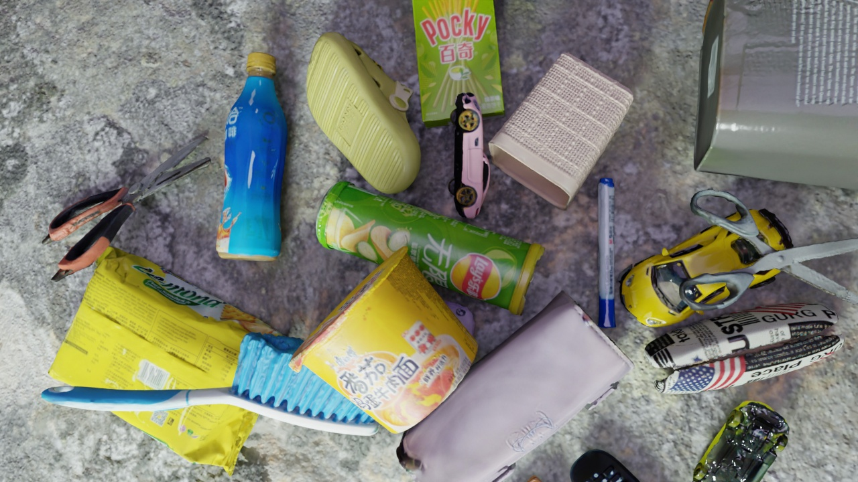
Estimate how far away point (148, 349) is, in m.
0.61
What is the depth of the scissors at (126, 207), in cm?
67.8
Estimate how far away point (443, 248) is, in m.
0.57
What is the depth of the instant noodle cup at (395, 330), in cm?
53.6
